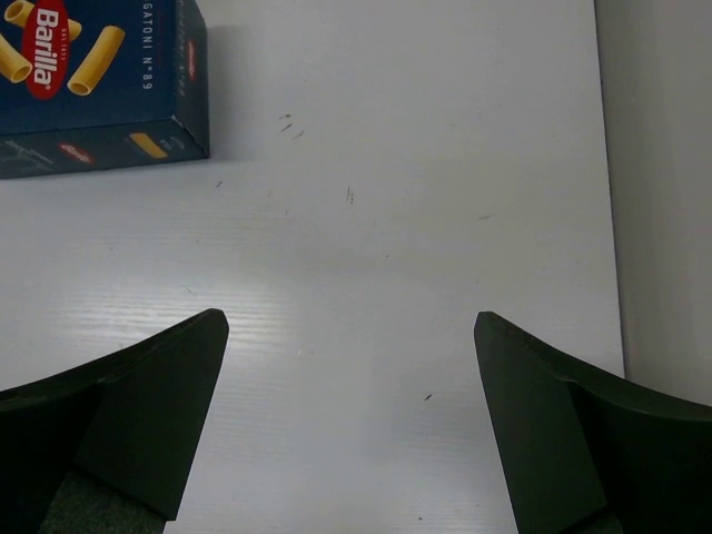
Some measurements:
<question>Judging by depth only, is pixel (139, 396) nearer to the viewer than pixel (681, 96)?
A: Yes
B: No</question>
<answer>A</answer>
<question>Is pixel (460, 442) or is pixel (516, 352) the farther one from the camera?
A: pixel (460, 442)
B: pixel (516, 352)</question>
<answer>A</answer>
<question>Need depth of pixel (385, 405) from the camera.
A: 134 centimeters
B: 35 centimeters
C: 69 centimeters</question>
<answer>B</answer>
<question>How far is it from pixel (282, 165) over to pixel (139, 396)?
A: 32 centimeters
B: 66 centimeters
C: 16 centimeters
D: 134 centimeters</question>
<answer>A</answer>
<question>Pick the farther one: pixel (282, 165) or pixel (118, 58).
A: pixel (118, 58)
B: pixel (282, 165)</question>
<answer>B</answer>
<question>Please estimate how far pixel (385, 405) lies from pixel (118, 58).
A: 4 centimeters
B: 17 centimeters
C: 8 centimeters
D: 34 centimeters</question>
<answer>D</answer>
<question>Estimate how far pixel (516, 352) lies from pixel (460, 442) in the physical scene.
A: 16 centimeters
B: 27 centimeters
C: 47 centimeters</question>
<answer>B</answer>
